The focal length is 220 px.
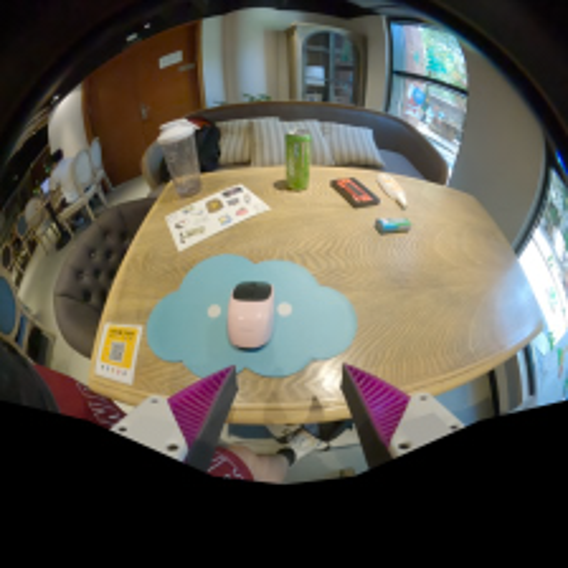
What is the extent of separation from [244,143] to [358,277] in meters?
1.191

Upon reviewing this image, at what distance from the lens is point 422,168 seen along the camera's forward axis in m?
1.084

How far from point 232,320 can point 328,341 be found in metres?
0.129

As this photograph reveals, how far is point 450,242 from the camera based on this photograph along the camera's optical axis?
0.414 meters

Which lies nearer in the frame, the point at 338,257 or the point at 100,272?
the point at 338,257

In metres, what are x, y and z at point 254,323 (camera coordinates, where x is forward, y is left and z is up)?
(0.275, 0.037, -0.050)

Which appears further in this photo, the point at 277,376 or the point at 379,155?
the point at 379,155

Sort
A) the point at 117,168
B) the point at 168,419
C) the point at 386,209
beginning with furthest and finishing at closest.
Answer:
the point at 117,168 → the point at 386,209 → the point at 168,419

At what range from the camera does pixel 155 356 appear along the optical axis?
27.2 centimetres

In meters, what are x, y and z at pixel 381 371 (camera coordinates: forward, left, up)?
(0.257, -0.128, -0.116)

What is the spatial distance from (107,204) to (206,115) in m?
2.076

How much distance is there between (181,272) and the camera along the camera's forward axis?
14.33 inches

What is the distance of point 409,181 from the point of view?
23.25 inches

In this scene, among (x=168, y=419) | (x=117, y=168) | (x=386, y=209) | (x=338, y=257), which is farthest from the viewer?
(x=117, y=168)

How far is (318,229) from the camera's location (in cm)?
42.3

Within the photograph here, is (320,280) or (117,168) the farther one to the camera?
(117,168)

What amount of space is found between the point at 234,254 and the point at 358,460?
2.940 ft

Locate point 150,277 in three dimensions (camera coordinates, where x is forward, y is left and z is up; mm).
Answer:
(359, 248, 11)

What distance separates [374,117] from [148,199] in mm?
1511

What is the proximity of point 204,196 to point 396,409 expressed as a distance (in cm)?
57.9

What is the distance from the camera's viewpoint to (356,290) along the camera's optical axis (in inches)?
13.23

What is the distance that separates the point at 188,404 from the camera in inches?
3.75

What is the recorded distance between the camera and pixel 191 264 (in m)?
0.373
